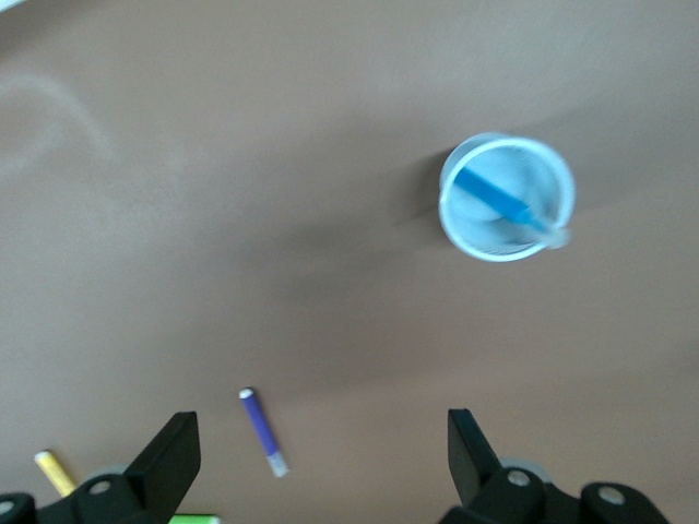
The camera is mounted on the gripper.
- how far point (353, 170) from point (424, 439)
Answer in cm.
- 32.7 cm
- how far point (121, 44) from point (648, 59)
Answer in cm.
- 47.3 cm
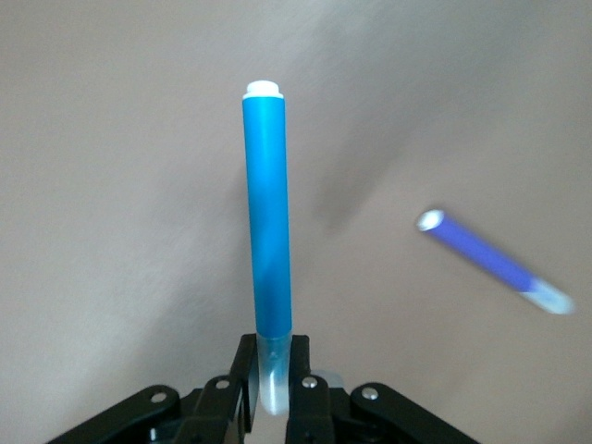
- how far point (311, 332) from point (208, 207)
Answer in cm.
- 12.2 cm
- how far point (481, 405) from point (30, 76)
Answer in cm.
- 41.0 cm
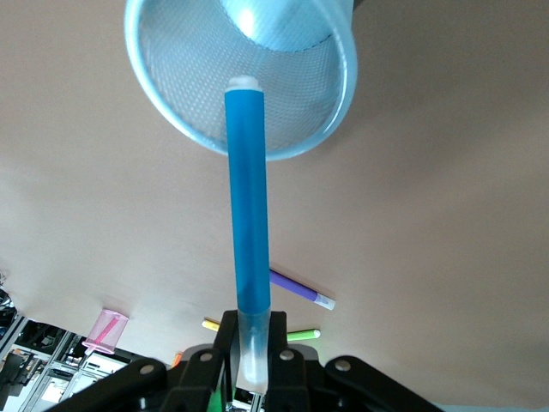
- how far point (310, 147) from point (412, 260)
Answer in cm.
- 28.3 cm
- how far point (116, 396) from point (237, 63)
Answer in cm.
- 17.1 cm
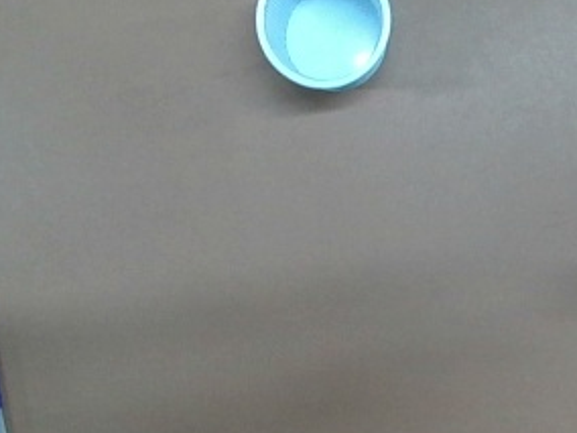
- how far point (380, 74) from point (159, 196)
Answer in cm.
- 20.5 cm
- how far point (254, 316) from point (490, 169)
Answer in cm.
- 22.7 cm
